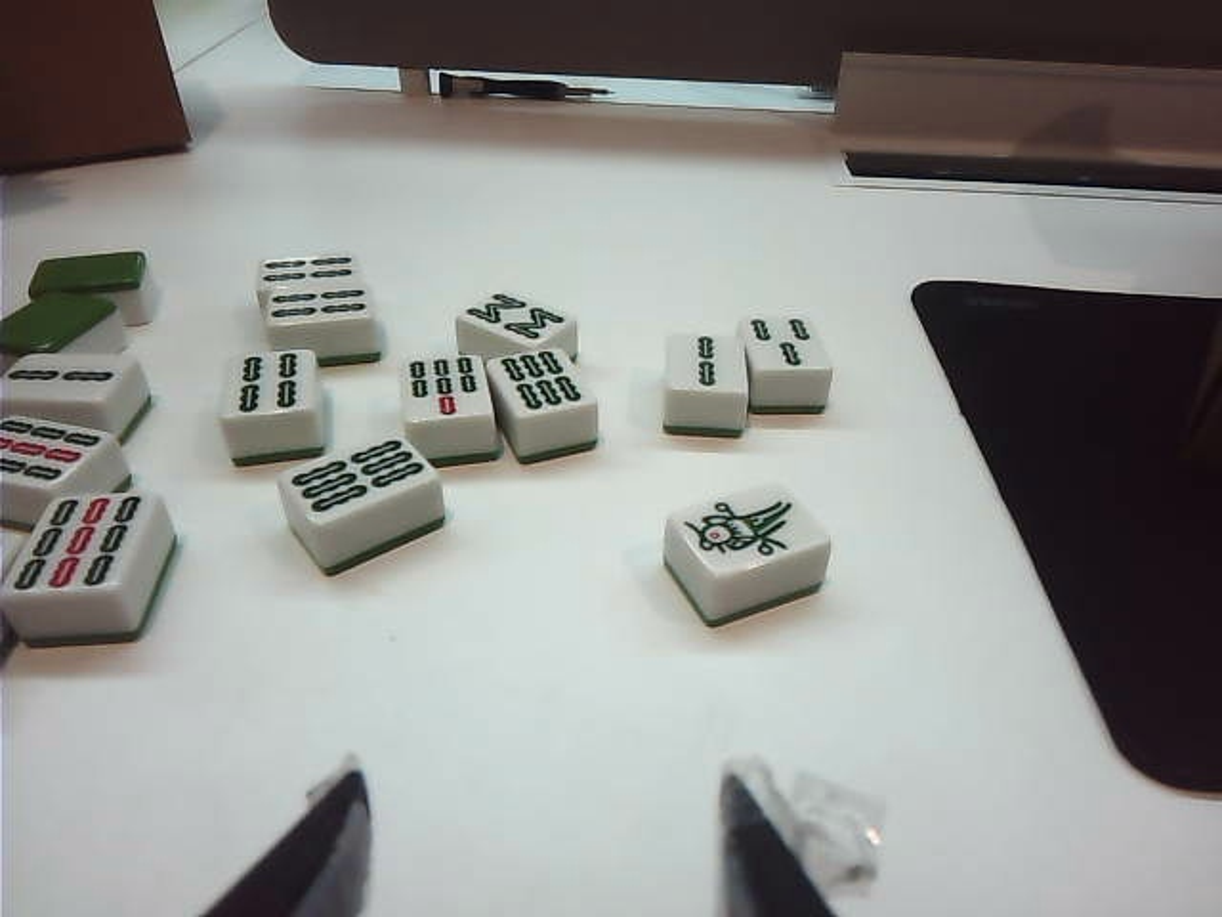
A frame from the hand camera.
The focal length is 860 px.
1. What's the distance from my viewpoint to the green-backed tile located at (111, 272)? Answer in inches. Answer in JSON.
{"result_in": 15.2}
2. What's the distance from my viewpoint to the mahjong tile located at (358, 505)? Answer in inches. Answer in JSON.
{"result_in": 10.6}
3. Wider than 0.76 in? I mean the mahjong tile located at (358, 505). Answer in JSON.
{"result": true}
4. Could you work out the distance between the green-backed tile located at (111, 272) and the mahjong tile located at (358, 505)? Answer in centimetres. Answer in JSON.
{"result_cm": 21.0}
